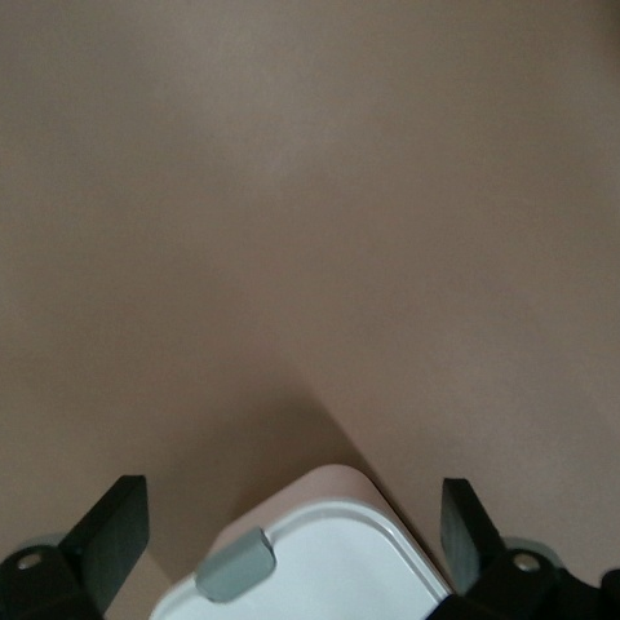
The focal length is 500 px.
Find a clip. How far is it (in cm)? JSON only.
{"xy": [235, 565], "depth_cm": 37.7}
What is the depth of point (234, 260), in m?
0.510
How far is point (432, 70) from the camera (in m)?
0.484
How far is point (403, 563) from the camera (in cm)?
38.0
